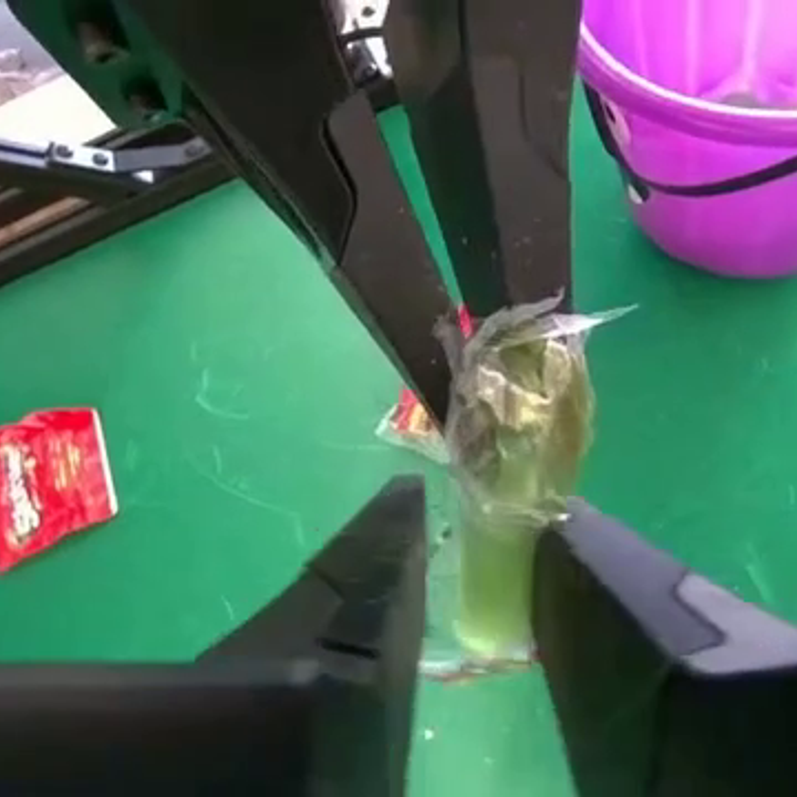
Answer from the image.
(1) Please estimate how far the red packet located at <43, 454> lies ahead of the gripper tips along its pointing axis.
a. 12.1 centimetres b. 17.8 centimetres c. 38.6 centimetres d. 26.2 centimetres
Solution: d.
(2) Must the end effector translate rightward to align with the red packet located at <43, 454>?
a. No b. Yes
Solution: a.
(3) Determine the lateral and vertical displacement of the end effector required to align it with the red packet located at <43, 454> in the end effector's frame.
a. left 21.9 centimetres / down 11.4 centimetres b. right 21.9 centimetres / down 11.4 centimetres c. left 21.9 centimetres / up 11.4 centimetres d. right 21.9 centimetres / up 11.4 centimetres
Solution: a.
